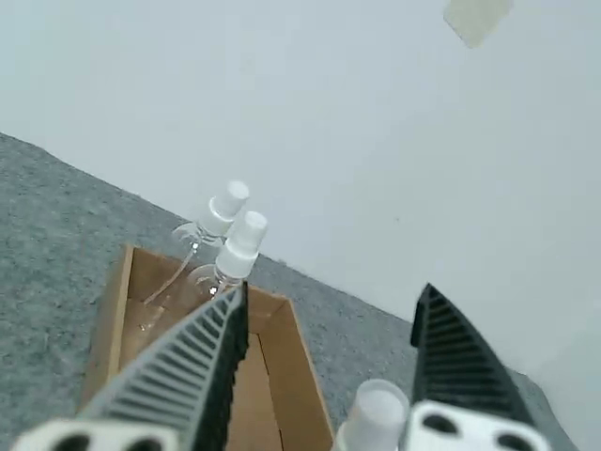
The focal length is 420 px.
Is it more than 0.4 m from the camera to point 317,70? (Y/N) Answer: Y
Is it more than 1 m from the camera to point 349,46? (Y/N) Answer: N
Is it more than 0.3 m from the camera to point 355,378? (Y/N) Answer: Y
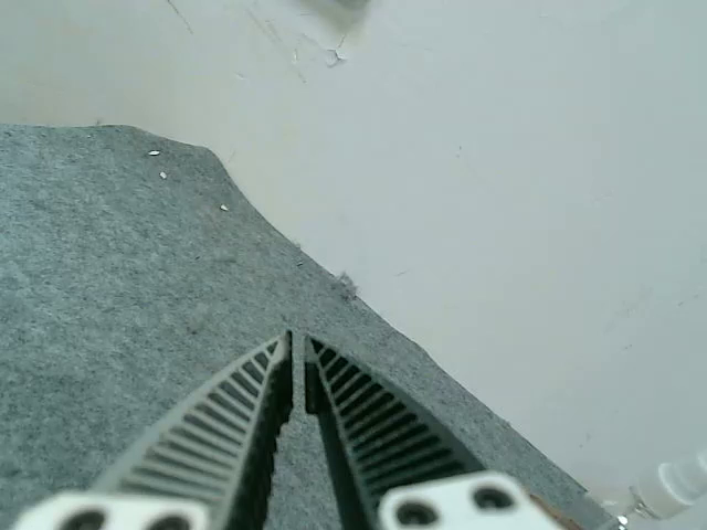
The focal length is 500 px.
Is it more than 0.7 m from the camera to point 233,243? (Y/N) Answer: N
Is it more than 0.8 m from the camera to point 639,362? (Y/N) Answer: N
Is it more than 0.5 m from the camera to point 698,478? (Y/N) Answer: N
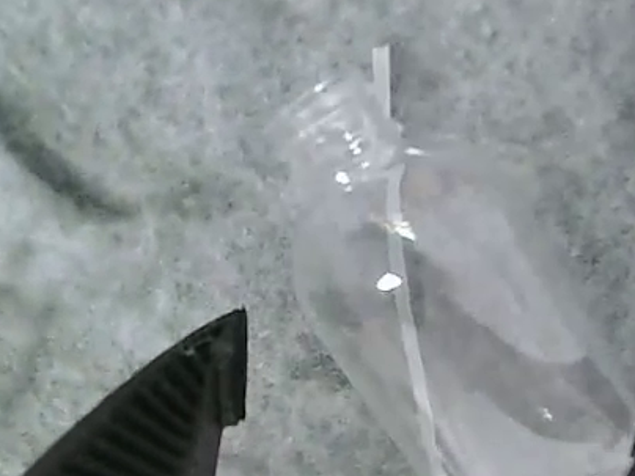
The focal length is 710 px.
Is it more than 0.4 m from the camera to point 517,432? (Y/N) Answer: N
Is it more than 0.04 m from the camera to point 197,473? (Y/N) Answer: Y
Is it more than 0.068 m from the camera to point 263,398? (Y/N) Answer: Y
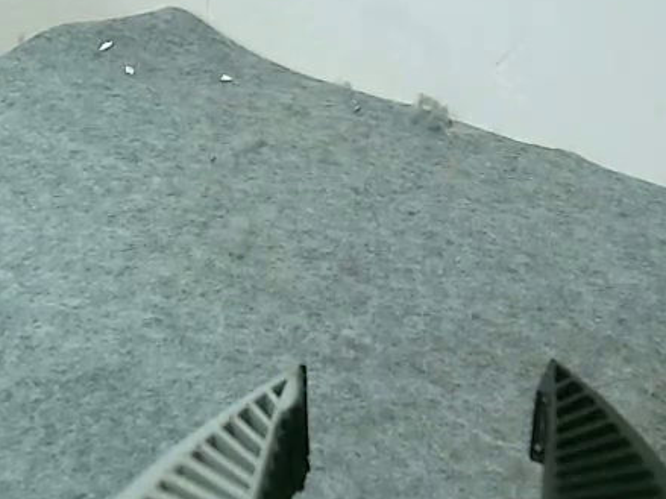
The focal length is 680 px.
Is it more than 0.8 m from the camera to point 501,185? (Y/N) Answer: N
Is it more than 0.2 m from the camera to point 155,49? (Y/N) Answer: Y
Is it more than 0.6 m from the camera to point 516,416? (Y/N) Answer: N
